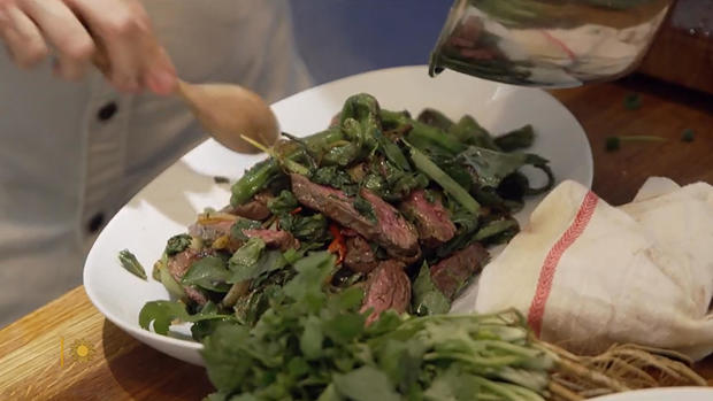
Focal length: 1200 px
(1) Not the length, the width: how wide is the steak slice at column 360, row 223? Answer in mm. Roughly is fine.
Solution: 25
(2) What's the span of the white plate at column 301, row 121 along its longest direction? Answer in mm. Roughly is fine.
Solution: 339
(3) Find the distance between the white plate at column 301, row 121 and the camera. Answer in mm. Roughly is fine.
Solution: 888
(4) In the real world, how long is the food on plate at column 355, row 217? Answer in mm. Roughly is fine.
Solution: 257
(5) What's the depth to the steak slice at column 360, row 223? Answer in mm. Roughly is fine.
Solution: 737
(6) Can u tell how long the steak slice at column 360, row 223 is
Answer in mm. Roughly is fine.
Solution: 89
